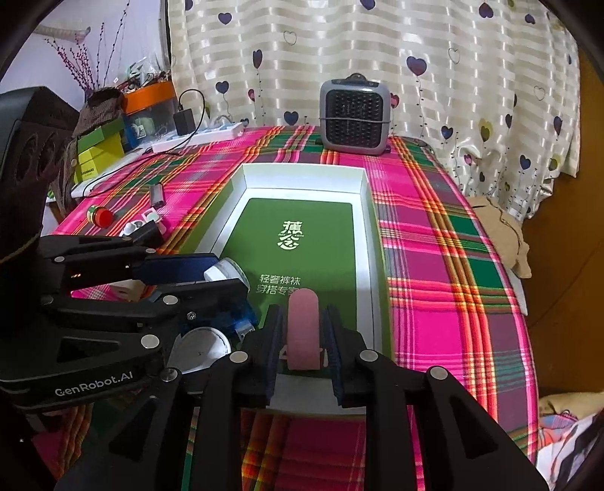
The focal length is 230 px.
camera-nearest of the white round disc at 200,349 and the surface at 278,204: The white round disc at 200,349.
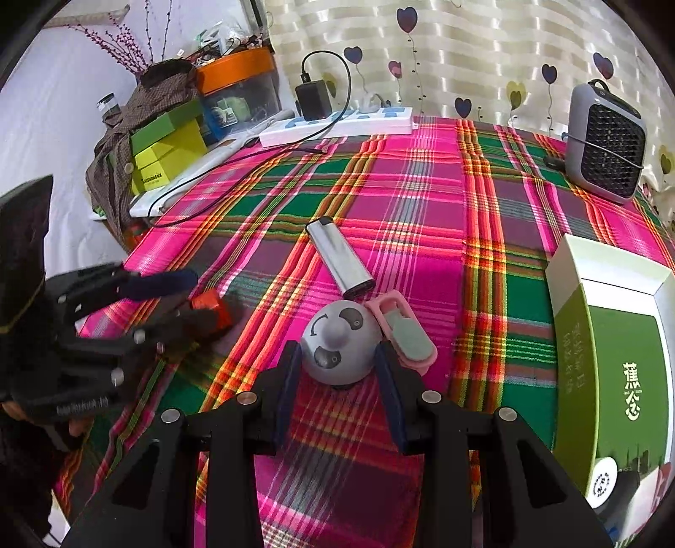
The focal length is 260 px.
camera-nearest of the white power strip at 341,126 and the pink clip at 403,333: The pink clip.
